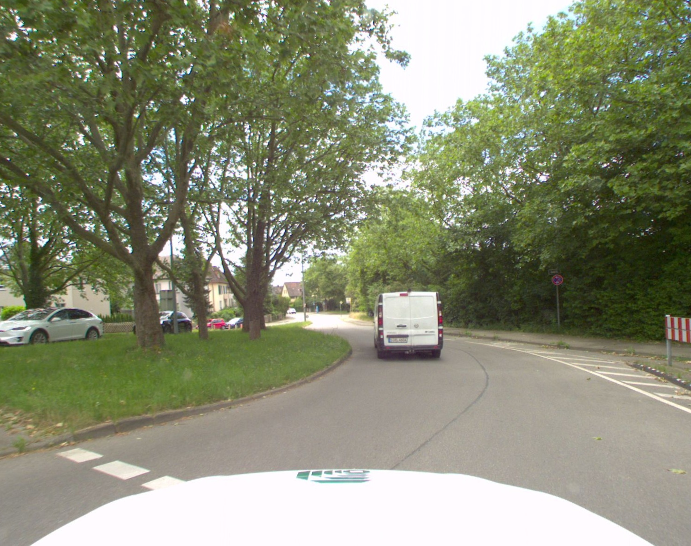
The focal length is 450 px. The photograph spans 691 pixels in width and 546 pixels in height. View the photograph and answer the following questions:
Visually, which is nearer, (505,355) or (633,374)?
(633,374)

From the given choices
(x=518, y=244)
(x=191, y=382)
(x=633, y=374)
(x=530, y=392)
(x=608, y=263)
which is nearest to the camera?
(x=191, y=382)

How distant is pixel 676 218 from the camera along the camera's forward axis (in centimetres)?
1461

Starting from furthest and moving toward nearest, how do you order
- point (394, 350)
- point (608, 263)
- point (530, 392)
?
point (608, 263) > point (394, 350) > point (530, 392)

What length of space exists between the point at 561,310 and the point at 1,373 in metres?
19.7

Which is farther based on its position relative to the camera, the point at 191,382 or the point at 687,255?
the point at 687,255

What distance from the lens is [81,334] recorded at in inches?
720

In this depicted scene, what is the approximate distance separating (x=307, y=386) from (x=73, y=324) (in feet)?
45.6

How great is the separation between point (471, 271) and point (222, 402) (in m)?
22.1

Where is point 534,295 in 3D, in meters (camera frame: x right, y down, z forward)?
(8.80, 1.08, 21.52)

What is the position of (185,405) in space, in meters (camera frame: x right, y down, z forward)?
(-2.34, 1.92, 6.38)

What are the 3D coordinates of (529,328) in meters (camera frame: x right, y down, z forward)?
(8.29, 2.54, 20.76)

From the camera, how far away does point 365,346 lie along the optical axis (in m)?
16.9

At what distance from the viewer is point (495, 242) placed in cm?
2347

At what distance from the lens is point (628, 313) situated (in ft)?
52.8

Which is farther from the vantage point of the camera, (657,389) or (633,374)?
(633,374)

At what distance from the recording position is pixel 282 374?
870cm

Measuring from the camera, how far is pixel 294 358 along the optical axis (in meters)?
11.2

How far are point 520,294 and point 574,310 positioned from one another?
383 centimetres

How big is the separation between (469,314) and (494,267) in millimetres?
3504

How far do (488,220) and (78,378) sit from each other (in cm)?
1866

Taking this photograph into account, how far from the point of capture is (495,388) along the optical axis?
8.00 metres

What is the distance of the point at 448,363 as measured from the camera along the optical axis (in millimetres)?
11564
